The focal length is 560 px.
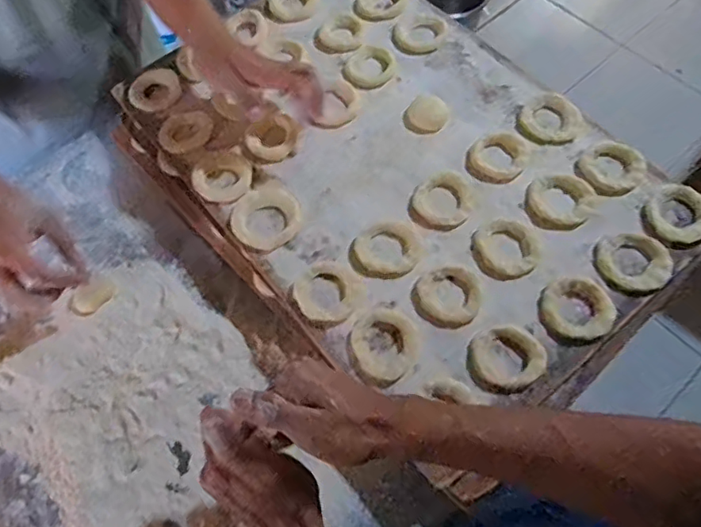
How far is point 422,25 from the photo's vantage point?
0.724 metres

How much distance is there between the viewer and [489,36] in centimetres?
207.5

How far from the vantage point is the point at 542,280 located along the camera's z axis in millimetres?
596

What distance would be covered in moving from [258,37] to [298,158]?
0.661ft

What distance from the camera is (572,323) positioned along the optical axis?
0.583 m

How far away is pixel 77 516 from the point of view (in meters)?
0.529

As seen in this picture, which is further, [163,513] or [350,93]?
[350,93]

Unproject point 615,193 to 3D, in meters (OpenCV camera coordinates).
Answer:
(0.281, -0.077, 0.636)

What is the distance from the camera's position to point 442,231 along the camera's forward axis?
0.607 m

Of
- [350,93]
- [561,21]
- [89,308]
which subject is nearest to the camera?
[89,308]

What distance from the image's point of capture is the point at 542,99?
67.5 centimetres

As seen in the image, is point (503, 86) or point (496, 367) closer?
point (496, 367)

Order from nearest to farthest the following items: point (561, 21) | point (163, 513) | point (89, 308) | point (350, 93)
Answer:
1. point (163, 513)
2. point (89, 308)
3. point (350, 93)
4. point (561, 21)

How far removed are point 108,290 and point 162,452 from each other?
0.191 meters

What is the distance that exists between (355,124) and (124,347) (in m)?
0.365

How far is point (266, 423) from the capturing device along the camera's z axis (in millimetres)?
375

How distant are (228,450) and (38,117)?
0.558 meters

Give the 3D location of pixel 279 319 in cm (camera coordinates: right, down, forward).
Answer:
(-7.8, 6.0, 61.3)

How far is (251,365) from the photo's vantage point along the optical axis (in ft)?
1.985

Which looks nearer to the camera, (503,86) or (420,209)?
(420,209)

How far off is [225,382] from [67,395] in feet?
0.525

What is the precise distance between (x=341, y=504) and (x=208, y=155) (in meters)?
0.395

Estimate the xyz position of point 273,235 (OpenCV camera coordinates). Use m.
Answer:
(-0.084, -0.031, 0.598)
